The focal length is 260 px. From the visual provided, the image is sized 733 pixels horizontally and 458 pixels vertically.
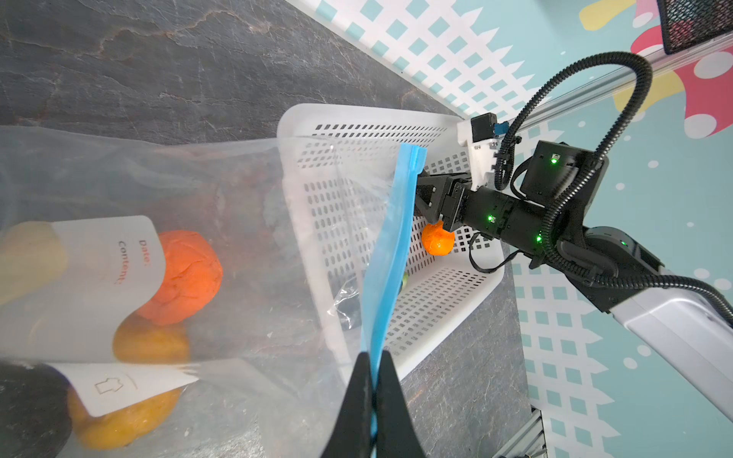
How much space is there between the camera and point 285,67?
1.146ft

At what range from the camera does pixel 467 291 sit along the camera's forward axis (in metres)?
0.387

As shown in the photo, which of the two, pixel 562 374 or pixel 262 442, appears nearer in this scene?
pixel 262 442

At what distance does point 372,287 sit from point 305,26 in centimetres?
41.4

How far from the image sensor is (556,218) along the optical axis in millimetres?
291

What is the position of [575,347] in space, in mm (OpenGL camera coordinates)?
(492, -285, -616)

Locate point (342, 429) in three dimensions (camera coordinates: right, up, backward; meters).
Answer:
(-0.007, -0.047, -0.062)

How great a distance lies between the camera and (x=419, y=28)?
47.2 centimetres

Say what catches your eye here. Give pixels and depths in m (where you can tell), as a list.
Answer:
- zipper (390, 254)
- white basket (396, 115): 0.317 m

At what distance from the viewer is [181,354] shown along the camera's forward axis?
20.8cm

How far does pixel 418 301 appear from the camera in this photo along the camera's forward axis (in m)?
0.370

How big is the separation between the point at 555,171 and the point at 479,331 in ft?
1.260

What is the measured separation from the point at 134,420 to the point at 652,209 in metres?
0.864

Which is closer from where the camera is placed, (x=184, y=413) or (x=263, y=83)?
(x=184, y=413)

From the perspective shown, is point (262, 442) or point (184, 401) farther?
point (262, 442)

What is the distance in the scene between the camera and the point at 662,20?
29.9 cm

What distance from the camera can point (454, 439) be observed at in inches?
17.31

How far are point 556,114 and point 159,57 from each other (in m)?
0.843
